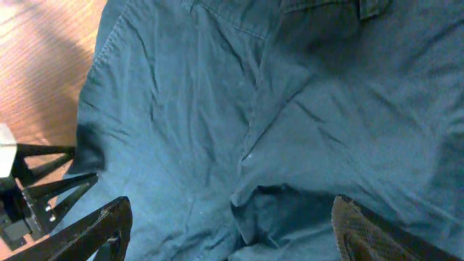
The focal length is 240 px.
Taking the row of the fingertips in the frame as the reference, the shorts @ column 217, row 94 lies above it.
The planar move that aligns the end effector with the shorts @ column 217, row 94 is 15 mm to the left and 1 mm up.
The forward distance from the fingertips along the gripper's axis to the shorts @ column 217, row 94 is 170 mm.
